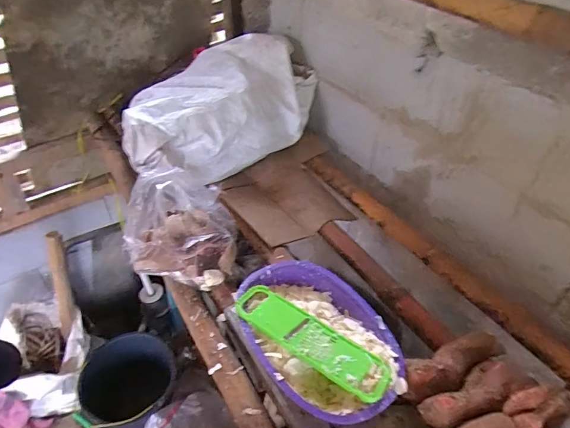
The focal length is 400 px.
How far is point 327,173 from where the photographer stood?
1.17 m

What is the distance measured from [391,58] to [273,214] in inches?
19.58

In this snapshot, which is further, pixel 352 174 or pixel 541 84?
pixel 352 174

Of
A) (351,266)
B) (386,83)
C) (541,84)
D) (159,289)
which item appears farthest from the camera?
(159,289)

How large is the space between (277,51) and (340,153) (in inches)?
14.53

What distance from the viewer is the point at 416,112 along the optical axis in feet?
3.35

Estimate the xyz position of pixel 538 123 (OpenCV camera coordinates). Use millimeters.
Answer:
(472, -170, 769)

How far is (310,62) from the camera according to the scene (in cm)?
132.3

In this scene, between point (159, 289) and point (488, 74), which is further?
point (159, 289)

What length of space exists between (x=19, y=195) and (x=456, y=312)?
1.42m

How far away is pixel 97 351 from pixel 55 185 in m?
0.60

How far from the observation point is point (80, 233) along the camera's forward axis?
59.71 inches

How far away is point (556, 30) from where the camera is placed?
25.38 inches

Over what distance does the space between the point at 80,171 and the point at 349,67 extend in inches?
38.19

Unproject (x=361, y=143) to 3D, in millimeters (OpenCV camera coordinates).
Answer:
(227, -209, 1212)

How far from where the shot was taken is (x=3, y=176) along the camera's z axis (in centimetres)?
128.6

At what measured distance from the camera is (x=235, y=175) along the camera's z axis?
1094 millimetres

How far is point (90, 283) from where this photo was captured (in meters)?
1.62

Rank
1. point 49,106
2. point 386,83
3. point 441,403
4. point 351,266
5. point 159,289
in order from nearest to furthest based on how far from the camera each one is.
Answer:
1. point 441,403
2. point 351,266
3. point 386,83
4. point 49,106
5. point 159,289

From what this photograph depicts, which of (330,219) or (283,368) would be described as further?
(330,219)

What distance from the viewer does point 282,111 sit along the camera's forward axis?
3.799ft

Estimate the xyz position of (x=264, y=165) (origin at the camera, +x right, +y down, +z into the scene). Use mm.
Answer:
(-60, -139, 1150)

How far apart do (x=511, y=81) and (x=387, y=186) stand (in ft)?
1.53
